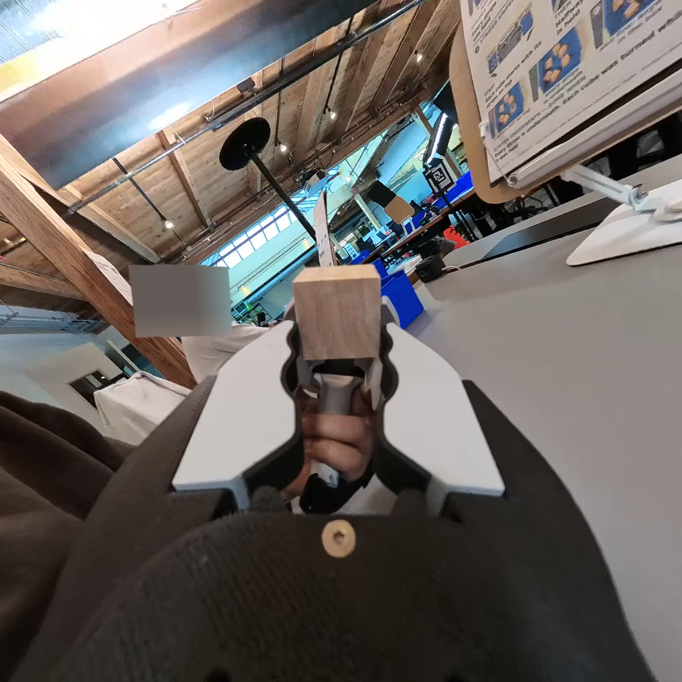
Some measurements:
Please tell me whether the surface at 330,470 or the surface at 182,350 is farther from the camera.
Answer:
the surface at 182,350
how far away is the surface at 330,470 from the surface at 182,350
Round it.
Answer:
1.9 m
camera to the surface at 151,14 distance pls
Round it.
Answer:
1.7 m
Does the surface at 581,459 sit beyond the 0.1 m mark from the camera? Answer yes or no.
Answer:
yes
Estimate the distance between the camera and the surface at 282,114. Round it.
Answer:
4.7 m
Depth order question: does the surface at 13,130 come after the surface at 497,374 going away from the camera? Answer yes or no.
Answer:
yes
